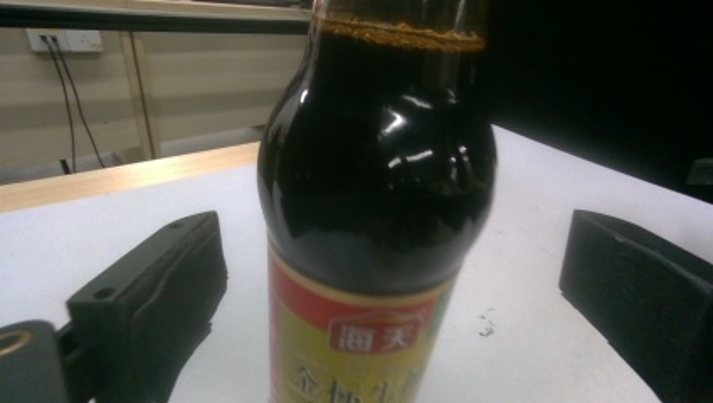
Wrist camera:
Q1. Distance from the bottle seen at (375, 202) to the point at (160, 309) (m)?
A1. It's about 0.044 meters.

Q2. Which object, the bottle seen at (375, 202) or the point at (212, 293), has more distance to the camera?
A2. The point at (212, 293) lies farther out.

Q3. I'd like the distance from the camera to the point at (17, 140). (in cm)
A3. It's about 110.5 centimeters away.

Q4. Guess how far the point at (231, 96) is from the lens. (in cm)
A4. That's 154.9 centimeters.

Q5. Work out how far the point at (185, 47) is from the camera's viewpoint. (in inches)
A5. Around 52.8 inches.

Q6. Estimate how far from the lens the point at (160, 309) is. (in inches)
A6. Its depth is about 2.6 inches.

